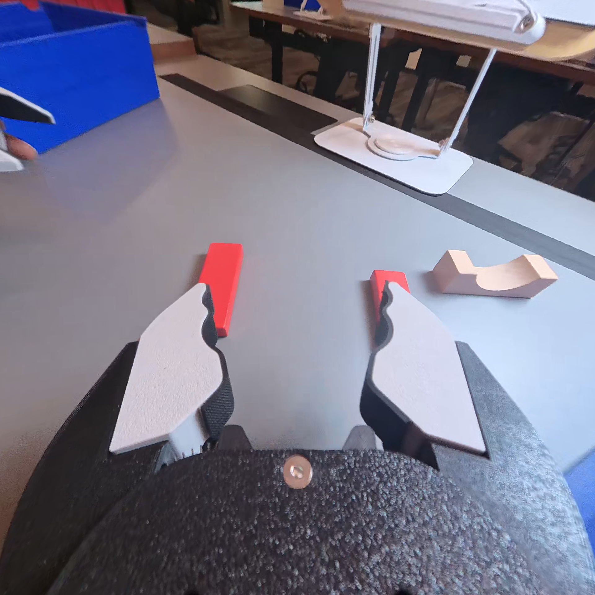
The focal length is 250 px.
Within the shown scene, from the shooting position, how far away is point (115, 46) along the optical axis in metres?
0.369

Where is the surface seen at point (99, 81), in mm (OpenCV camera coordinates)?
(-291, -317, 366)

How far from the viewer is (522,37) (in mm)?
230

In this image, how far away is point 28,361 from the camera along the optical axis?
0.174m

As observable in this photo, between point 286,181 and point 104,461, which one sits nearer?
point 104,461

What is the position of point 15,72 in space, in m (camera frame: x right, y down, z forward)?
(-0.317, -0.253, 0.281)

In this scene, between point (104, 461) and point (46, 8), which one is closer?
point (104, 461)

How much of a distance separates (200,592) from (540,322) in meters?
0.301

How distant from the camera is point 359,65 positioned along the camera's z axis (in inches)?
56.84

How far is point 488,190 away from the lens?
1.178ft

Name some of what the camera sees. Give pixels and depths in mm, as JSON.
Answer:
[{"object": "arch block", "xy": [492, 280], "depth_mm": 239}]

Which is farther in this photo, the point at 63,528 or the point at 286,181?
the point at 286,181

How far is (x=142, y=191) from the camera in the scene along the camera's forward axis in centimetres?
30.0

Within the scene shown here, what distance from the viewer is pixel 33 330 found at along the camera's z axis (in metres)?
0.187

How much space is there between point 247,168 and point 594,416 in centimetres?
42.2

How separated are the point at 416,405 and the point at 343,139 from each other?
45.6cm

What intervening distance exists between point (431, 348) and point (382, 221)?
246 mm

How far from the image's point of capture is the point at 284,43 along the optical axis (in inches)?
65.88
